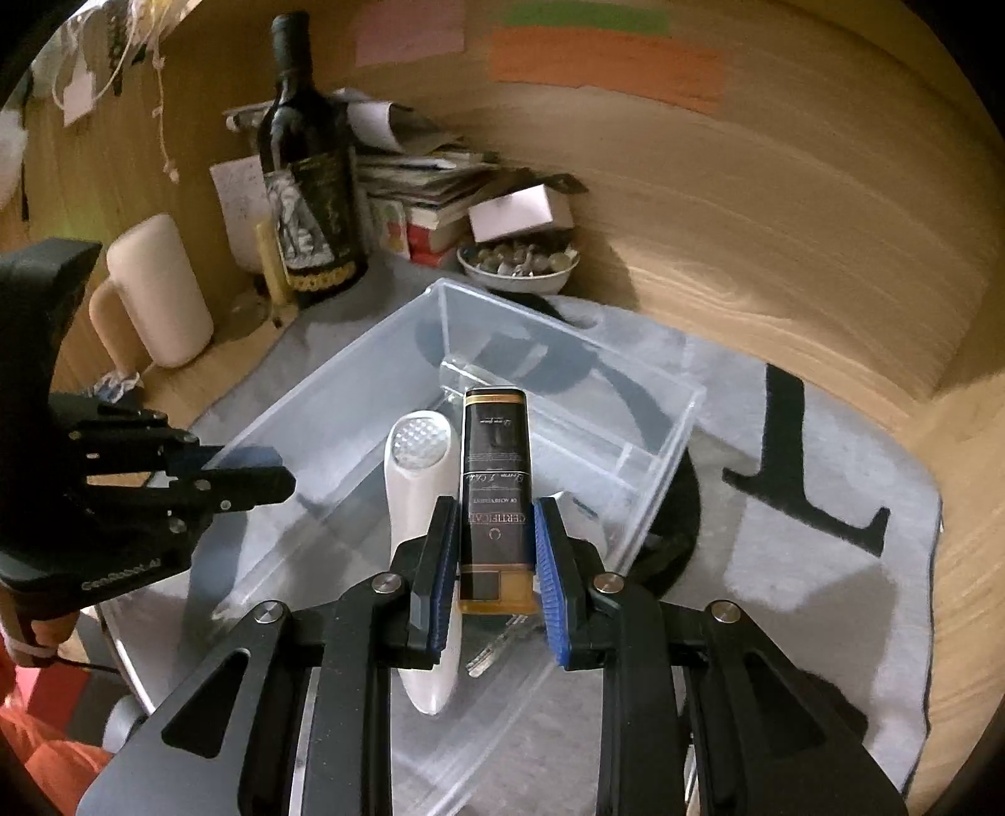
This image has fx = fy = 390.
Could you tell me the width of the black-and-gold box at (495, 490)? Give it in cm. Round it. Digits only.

2

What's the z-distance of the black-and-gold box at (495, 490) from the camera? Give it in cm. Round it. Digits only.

12

